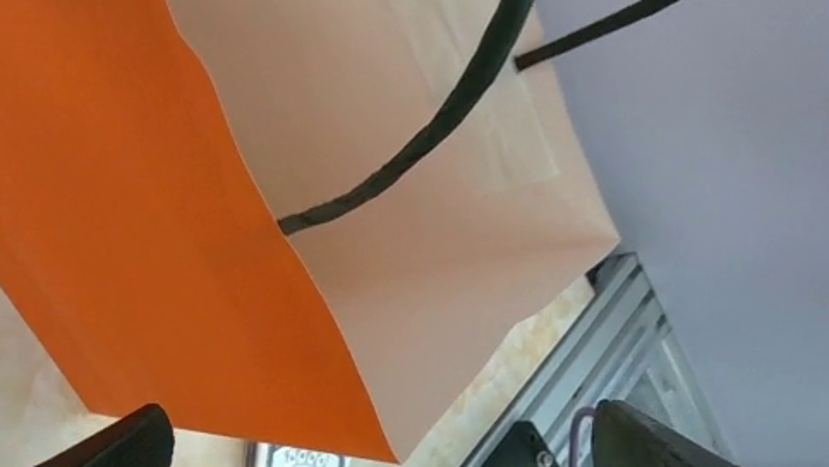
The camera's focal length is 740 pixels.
Query: Side offset from my fingertips to the orange bag at pixel (18, 57)?
A. left: 4 inches
B. right: 4 inches
Result: A.
Query: Robot self-check: advance 2 inches in gripper direction; still short of the orange bag at pixel (18, 57)?
A. Yes
B. No
Result: A.
